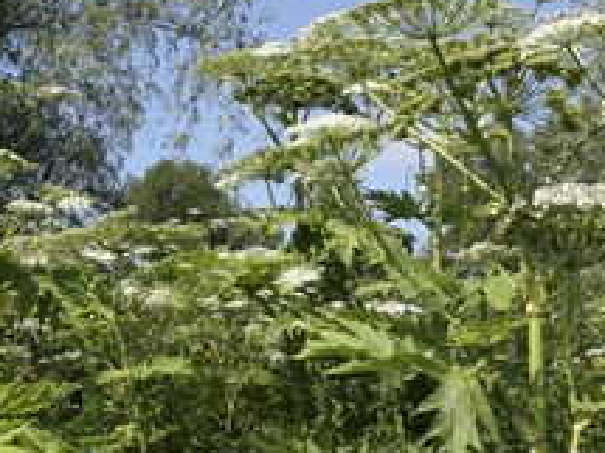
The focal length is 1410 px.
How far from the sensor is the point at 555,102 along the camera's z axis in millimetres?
4170

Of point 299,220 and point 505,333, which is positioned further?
point 299,220

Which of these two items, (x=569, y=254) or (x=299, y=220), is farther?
(x=299, y=220)

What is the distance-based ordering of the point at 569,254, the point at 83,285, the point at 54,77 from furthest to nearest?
the point at 54,77, the point at 83,285, the point at 569,254

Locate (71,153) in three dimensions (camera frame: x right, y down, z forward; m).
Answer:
(-2.69, -0.86, 16.31)

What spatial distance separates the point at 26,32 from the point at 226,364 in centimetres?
1269

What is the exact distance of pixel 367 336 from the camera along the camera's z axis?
3827 millimetres

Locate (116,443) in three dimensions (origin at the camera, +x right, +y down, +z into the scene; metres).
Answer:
(-0.57, 0.67, 4.26)

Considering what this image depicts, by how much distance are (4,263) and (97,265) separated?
1.30m

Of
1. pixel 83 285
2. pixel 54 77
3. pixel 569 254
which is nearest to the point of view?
pixel 569 254

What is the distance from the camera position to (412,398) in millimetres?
4799

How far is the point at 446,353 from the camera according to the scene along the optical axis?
3915mm

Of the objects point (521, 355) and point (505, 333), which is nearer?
point (505, 333)

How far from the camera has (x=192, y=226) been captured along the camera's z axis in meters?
5.40

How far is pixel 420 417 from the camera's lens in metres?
4.81

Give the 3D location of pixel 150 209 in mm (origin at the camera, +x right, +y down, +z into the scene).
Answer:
(-2424, -272, 22380)

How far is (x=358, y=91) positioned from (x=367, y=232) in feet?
2.02

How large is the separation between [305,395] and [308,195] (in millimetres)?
754

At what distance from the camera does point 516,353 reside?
5351 millimetres

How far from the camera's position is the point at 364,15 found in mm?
4154

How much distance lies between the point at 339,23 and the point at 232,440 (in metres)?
1.49

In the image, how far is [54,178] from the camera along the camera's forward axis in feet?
52.9

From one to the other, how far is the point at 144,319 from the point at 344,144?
38.2 inches
